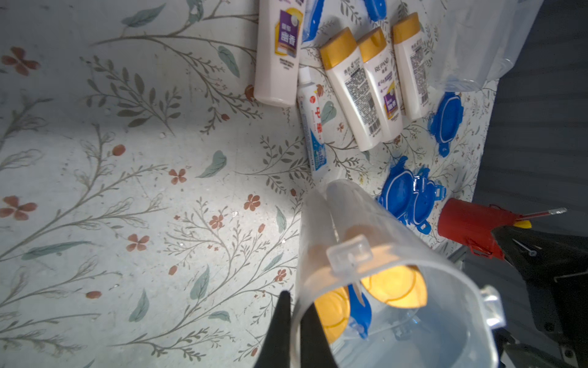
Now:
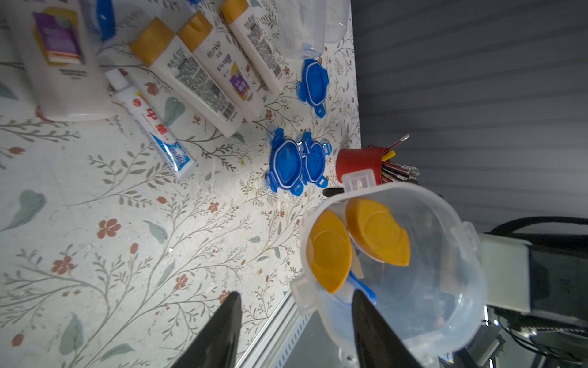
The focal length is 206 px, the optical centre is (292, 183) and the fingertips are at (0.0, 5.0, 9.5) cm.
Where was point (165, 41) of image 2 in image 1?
[350, 50]
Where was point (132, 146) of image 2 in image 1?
[290, 137]
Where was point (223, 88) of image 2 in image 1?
[377, 102]
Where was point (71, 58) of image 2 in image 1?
[289, 51]
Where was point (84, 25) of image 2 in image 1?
[302, 26]
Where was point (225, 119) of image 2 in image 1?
[368, 133]
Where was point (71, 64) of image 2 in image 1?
[288, 56]
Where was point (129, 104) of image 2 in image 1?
[306, 99]
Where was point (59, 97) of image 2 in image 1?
[271, 80]
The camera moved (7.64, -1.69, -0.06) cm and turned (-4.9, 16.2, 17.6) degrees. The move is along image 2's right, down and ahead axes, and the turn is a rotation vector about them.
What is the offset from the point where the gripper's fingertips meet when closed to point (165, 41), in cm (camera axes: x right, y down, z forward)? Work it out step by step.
Match in image 1: (350, 50)
Lens distortion: small
With the camera's turn undone = (350, 50) rotated by (4.9, -16.2, -17.6) degrees = (245, 22)
Shift in x = 245 − 165 = 80 px
Pixels from centre = 245 − 292 = -47 px
Depth = (focal length × move right − pixels from centre × move ahead) / shift = (206 × 7.64 − (-47) × (-0.06)) / 80 = (1573.84 − 2.82) / 80 = 1571.02 / 80 = 19.6 cm
Right of the camera ≈ -12.2 cm
Down from the camera ≈ -12.7 cm
Offset = (right, down, depth) − fingertips = (-12.2, -12.7, 19.6) − (0.0, 5.0, 9.5) = (-12.2, -17.7, 10.1) cm
Is that point where the fingertips would close? no
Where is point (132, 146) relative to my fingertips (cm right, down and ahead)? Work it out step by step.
Match in image 1: (290, 137)
Lens distortion: small
With the camera's turn undone = (290, 137) rotated by (4.9, -16.2, -17.6) degrees = (212, 128)
Shift in x = 212 − 132 = 80 px
Pixels from centre = 212 − 292 = -80 px
Depth = (focal length × move right − pixels from centre × move ahead) / shift = (206 × 7.64 − (-80) × (-0.06)) / 80 = (1573.84 − 4.8) / 80 = 1569.04 / 80 = 19.6 cm
Right of the camera ≈ -15.3 cm
Down from the camera ≈ -3.3 cm
Offset = (right, down, depth) − fingertips = (-15.3, -3.3, 19.6) − (0.0, 5.0, 9.5) = (-15.3, -8.3, 10.1) cm
Is that point where the fingertips would close? no
